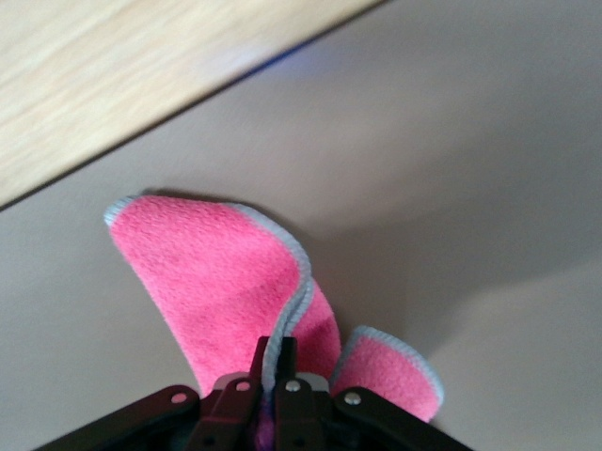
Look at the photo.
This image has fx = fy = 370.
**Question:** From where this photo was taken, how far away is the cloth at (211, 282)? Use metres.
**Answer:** about 0.163 m

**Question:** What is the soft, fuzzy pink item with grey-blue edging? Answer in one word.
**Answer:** Cloth

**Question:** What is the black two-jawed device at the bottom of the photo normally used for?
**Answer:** It is used for gripping and holding objects.

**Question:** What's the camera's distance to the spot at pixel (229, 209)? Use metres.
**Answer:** about 0.157 m

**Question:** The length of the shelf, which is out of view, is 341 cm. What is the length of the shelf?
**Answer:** The shelf is 341 cm long.

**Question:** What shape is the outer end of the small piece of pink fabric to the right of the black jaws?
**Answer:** A rounded flap

